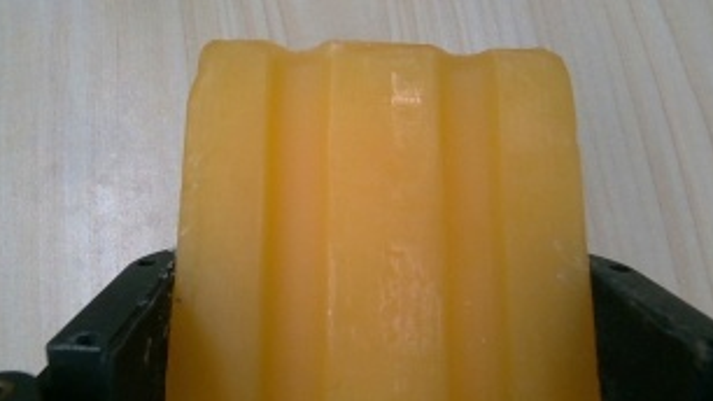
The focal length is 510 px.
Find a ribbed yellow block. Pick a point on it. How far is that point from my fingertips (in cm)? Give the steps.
Where the fingertips would meet: at (363, 269), depth ≈ 11.2 cm
Ribbed yellow block: at (383, 385), depth ≈ 7.4 cm
Ahead = object depth - fingertip depth = 7.4 - 11.2 = -3.8 cm
Right of the fingertips ≈ 0.0 cm
Down from the fingertips ≈ 1.5 cm
Total distance = √(ahead² + right² + down²) = √((-3.8)² + 0.0² + 1.5²) = 4.1 cm
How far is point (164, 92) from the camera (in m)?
0.184
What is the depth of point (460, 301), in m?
0.077
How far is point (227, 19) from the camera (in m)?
0.190
